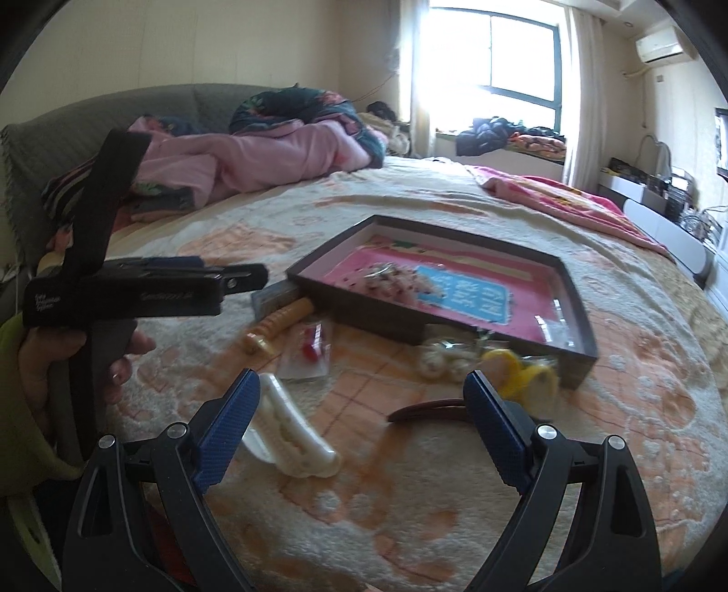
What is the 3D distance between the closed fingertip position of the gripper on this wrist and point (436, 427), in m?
0.072

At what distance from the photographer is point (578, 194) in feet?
3.837

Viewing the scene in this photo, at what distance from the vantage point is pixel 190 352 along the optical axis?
21.5 centimetres

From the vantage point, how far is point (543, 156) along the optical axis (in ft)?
6.810

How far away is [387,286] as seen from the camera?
0.863 feet

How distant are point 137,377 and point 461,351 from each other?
276 mm

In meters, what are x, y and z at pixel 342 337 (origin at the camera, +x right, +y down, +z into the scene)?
(-0.016, 0.033, 0.240)

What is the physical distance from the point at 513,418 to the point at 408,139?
269.2 cm

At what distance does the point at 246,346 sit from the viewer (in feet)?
0.721

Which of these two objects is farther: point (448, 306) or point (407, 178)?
point (407, 178)

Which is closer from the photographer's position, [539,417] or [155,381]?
[539,417]

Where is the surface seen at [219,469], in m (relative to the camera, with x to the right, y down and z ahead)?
(-0.044, 0.053, 0.067)

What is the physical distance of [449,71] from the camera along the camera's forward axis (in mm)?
2301

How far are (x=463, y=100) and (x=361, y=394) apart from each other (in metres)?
3.403

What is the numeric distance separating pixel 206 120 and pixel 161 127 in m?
0.430

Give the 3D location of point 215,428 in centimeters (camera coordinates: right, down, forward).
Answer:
(-4.5, 4.0, 7.2)

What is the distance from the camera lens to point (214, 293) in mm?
117

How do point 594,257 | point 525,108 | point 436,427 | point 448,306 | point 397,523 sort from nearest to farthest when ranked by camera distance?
point 397,523 → point 436,427 → point 448,306 → point 594,257 → point 525,108

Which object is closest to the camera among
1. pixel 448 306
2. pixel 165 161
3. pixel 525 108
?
pixel 448 306

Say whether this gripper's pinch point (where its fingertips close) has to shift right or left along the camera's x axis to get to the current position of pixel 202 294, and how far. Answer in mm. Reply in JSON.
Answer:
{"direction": "left", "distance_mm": 75}

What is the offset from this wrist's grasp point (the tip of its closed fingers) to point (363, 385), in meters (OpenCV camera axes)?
(0.001, 0.025, 0.063)

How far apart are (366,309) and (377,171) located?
41.77 inches

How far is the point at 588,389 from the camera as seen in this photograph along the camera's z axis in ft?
0.582

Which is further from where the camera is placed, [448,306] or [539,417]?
[448,306]

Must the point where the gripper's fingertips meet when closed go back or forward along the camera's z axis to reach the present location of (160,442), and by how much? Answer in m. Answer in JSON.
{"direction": "back", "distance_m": 0.071}

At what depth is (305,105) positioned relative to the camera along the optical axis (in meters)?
1.160

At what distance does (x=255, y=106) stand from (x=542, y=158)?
258.8 centimetres
